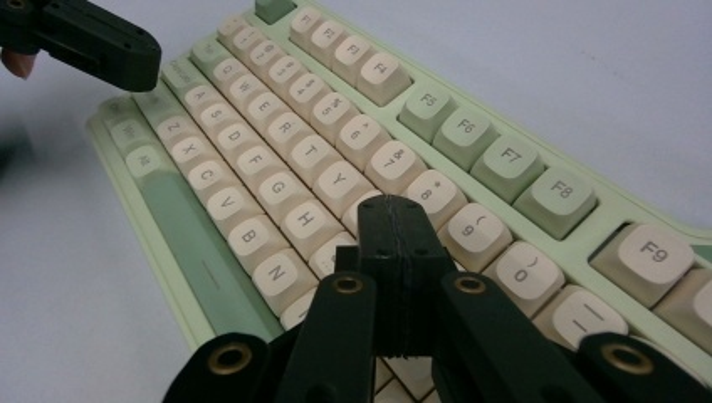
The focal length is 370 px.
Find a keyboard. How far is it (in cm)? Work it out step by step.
Location: (336, 168)
Endpoints: (103, 163), (639, 201)
Size in pixels = √((639 − 103)² + (201 − 163)²) = 537 px
Actual size ≈ 22.1 cm
Depth = focal length × actual size ÷ size in pixels = 370 × 22.1 ÷ 537 = 15.2 cm
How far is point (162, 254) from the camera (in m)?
0.137
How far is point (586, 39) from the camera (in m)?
0.186
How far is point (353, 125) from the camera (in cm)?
14.3
